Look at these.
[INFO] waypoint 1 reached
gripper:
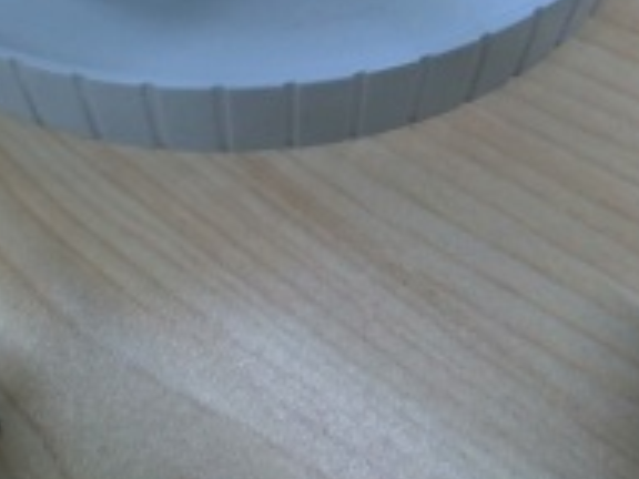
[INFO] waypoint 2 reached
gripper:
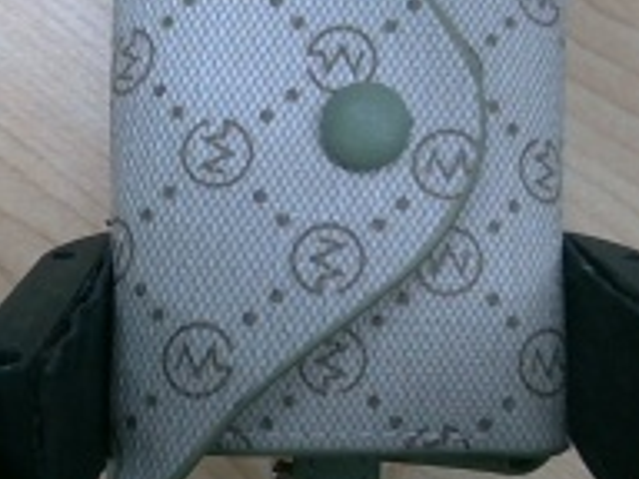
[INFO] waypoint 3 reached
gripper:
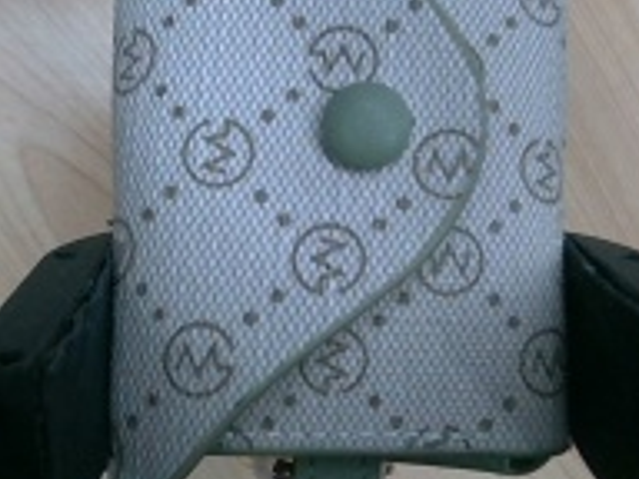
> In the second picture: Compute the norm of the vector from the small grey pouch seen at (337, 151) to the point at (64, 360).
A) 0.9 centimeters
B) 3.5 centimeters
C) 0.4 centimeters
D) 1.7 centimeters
B) 3.5 centimeters
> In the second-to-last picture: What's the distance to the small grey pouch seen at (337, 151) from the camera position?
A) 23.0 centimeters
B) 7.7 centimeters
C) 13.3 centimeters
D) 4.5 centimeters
B) 7.7 centimeters
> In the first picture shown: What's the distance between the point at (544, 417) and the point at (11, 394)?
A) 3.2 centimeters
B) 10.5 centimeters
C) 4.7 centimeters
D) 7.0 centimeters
D) 7.0 centimeters
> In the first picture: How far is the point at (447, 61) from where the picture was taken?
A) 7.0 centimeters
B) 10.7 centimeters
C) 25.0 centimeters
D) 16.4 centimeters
B) 10.7 centimeters
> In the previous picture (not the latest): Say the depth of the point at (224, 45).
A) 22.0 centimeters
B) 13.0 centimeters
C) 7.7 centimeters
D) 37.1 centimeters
C) 7.7 centimeters
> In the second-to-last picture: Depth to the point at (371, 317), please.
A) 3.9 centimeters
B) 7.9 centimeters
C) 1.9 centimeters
B) 7.9 centimeters
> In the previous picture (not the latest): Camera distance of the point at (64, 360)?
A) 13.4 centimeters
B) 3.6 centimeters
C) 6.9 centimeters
C) 6.9 centimeters
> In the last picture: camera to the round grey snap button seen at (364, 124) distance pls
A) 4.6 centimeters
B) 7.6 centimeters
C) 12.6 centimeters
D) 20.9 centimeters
B) 7.6 centimeters
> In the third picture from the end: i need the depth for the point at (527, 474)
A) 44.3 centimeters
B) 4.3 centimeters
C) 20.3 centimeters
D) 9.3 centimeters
D) 9.3 centimeters
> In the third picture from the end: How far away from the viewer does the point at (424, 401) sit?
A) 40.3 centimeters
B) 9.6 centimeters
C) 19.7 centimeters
B) 9.6 centimeters
